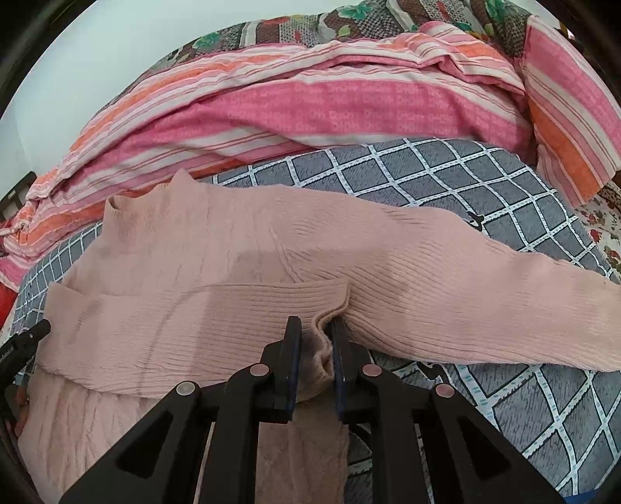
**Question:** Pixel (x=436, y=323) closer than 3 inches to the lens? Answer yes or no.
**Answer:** no

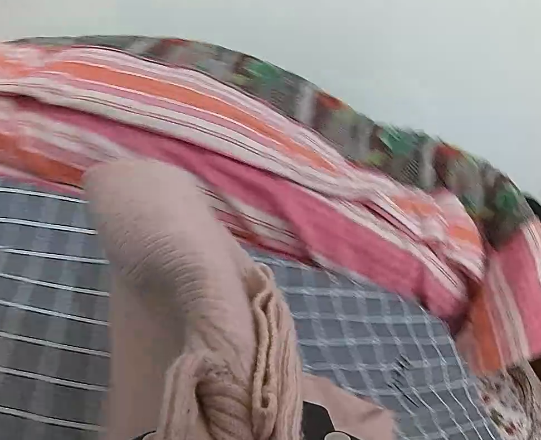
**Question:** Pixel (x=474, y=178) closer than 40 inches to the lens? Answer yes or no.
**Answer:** yes

